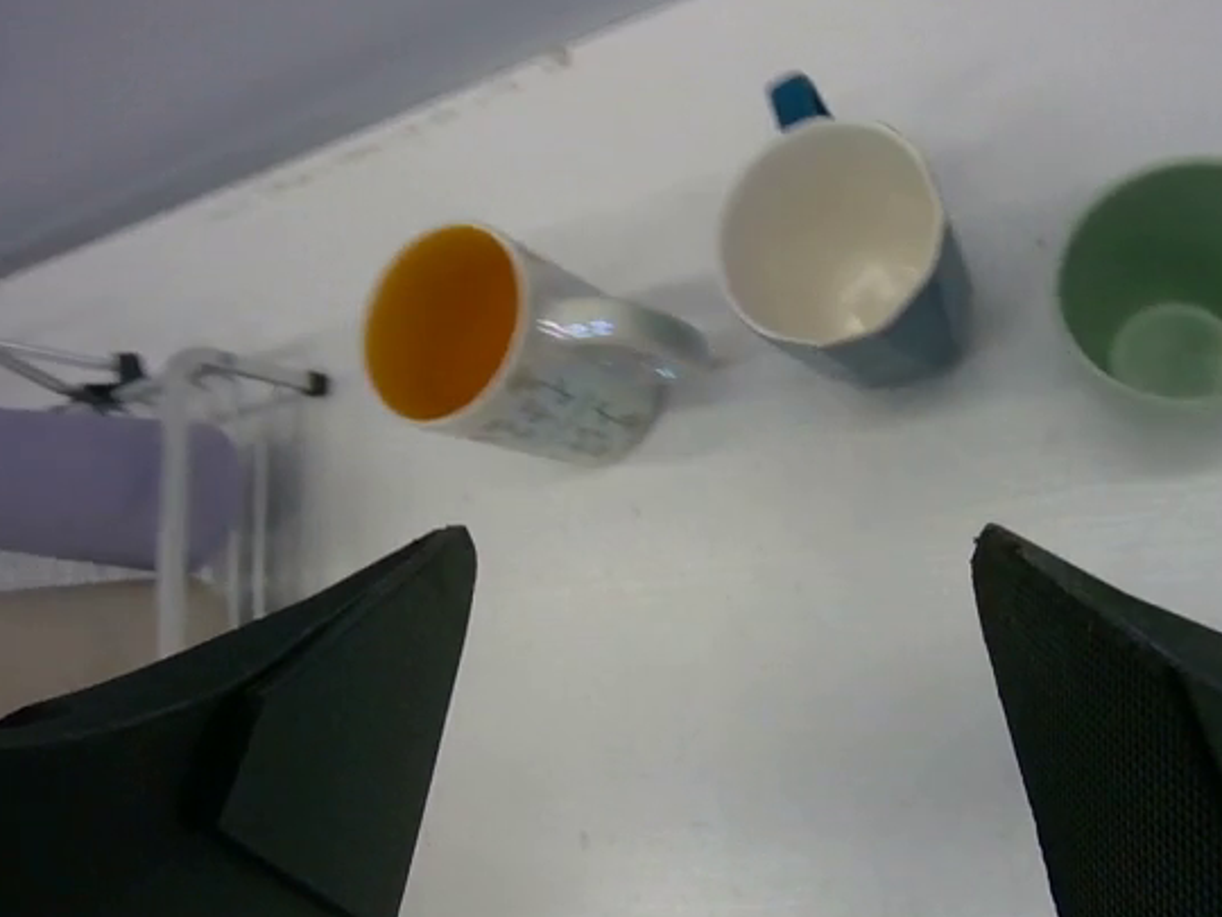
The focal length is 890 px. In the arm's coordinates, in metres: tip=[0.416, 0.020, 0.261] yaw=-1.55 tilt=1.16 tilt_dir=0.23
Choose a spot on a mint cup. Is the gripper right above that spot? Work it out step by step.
Mint cup: at (1198, 286)
Going straight down, the gripper lands at: (977, 589)
Offset right in the image ≈ 0.091 m
Offset up in the image ≈ 0.106 m
Image right, in the arm's axes = (cos(yaw), sin(yaw)) = (cos(-1.55), sin(-1.55)) = (0.021, -1.000)
Image up, in the arm's axes = (-sin(yaw), cos(yaw)) = (1.000, 0.021)
Move = offset right * image right + offset up * image up = 0.091 * (0.021, -1.000) + 0.106 * (1.000, 0.021) = (0.108, -0.089) m
New position = tip + move = (0.416, 0.020) + (0.108, -0.089) = (0.524, -0.069) m
Distance to move = sqrt(0.108^2 + (-0.089)^2) = 0.140 m
Lined up (within 0.02 m)? 0.140 >= 0.02, so no
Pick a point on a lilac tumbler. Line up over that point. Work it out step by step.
Lilac tumbler: at (71, 478)
Going straight down, the gripper lands at: (977, 589)
Offset right in the image ≈ -0.391 m
Offset up in the image ≈ 0.049 m
Image right, in the arm's axes = (cos(yaw), sin(yaw)) = (cos(-1.55), sin(-1.55)) = (0.021, -1.000)
Image up, in the arm's axes = (-sin(yaw), cos(yaw)) = (1.000, 0.021)
Move = offset right * image right + offset up * image up = -0.391 * (0.021, -1.000) + 0.049 * (1.000, 0.021) = (0.041, 0.392) m
New position = tip + move = (0.416, 0.020) + (0.041, 0.392) = (0.457, 0.412) m
Distance to move = sqrt(0.041^2 + 0.392^2) = 0.394 m
Already lined up (within 0.02 m)? 0.394 >= 0.02, so no
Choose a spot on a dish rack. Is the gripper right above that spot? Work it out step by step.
Dish rack: at (188, 388)
Going straight down, the gripper lands at: (977, 589)
Offset right in the image ≈ -0.377 m
Offset up in the image ≈ 0.103 m
Image right, in the arm's axes = (cos(yaw), sin(yaw)) = (cos(-1.55), sin(-1.55)) = (0.021, -1.000)
Image up, in the arm's axes = (-sin(yaw), cos(yaw)) = (1.000, 0.021)
Move = offset right * image right + offset up * image up = -0.377 * (0.021, -1.000) + 0.103 * (1.000, 0.021) = (0.095, 0.379) m
New position = tip + move = (0.416, 0.020) + (0.095, 0.379) = (0.511, 0.399) m
Distance to move = sqrt(0.095^2 + 0.379^2) = 0.391 m
Lined up (within 0.02 m)? 0.391 >= 0.02, so no
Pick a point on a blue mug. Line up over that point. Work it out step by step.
Blue mug: at (840, 263)
Going straight down, the gripper lands at: (977, 589)
Offset right in the image ≈ -0.028 m
Offset up in the image ≈ 0.114 m
Image right, in the arm's axes = (cos(yaw), sin(yaw)) = (cos(-1.55), sin(-1.55)) = (0.021, -1.000)
Image up, in the arm's axes = (-sin(yaw), cos(yaw)) = (1.000, 0.021)
Move = offset right * image right + offset up * image up = -0.028 * (0.021, -1.000) + 0.114 * (1.000, 0.021) = (0.113, 0.030) m
New position = tip + move = (0.416, 0.020) + (0.113, 0.030) = (0.529, 0.050) m
Distance to move = sqrt(0.113^2 + 0.030^2) = 0.117 m
Already lined up (within 0.02 m)? 0.117 >= 0.02, so no
